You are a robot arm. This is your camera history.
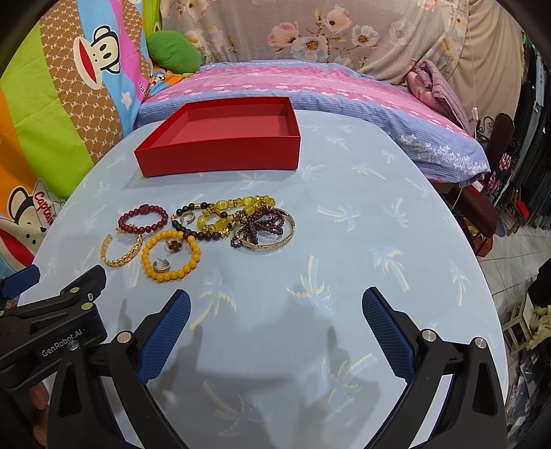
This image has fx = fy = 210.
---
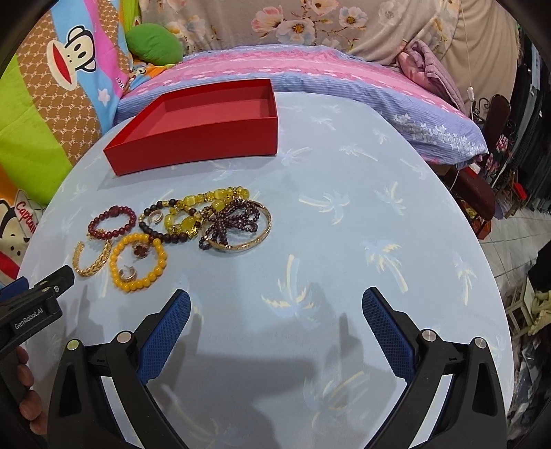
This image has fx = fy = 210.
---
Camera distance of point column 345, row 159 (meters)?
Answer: About 0.254 metres.
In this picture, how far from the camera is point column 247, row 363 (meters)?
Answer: About 0.121 metres.
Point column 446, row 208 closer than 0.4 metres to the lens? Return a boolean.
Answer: True
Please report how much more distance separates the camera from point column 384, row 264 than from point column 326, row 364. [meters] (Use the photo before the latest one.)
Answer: About 0.058 metres.
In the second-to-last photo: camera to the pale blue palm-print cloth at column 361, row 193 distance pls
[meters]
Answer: About 0.263 metres.
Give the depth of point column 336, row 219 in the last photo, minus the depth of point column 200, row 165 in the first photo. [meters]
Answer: -0.083 metres.
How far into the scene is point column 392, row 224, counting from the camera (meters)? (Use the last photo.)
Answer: About 0.191 metres.
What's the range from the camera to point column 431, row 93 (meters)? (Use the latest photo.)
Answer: About 0.664 metres.
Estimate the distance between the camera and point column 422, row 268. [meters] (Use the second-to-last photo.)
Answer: About 0.189 metres.
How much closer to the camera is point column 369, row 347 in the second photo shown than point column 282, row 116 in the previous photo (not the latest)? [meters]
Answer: 0.314 metres.
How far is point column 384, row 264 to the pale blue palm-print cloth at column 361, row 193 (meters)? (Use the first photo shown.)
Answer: About 0.109 metres.
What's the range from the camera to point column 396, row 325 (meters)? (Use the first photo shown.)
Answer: About 0.075 metres.
